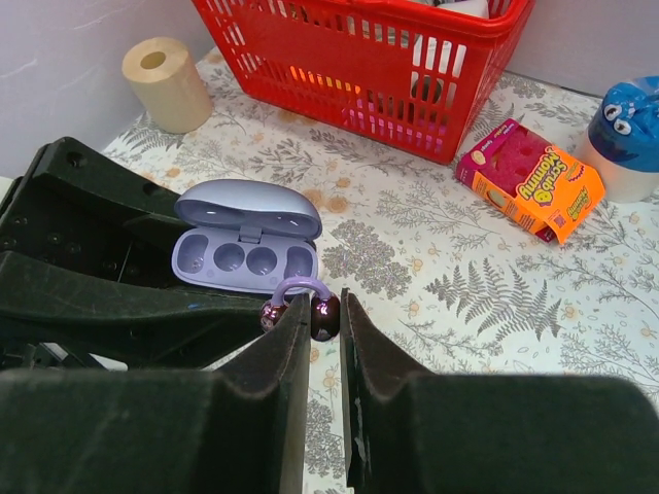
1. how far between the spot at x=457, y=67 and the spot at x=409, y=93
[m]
0.065
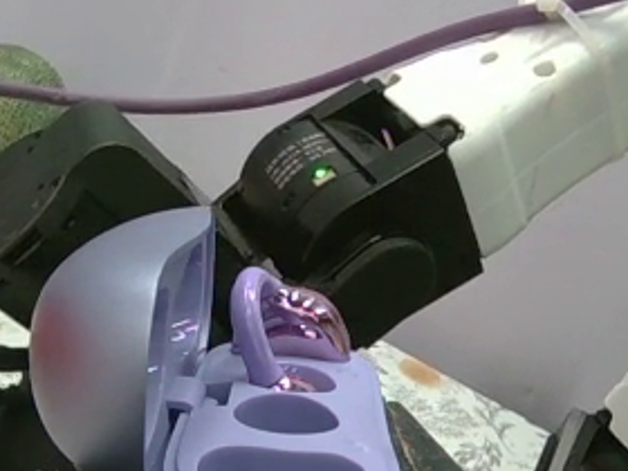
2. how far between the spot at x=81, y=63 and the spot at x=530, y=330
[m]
0.535
